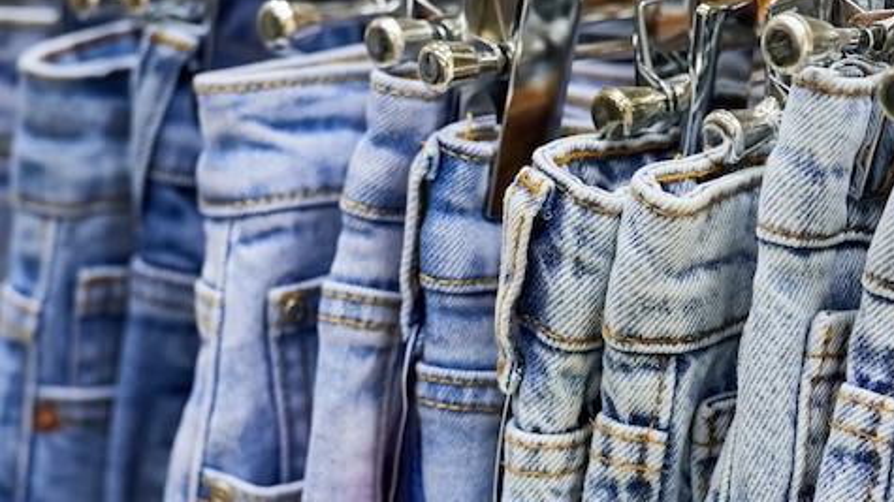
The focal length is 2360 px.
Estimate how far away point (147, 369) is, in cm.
66.1
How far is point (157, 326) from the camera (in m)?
0.660
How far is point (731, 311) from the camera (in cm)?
52.6
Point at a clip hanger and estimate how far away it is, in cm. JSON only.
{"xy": [512, 57], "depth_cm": 54.9}
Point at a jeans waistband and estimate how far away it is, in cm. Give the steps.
Position in the image: (76, 121)
Opposite edges: (59, 211), (93, 29)
Size in the image = √((93 − 59)² + (211 − 29)²) = 185 px
Actual size ≈ 5.3 cm
Depth = focal length × actual size ÷ size in the image = 2360 × 5.3 ÷ 185 = 67.6 cm
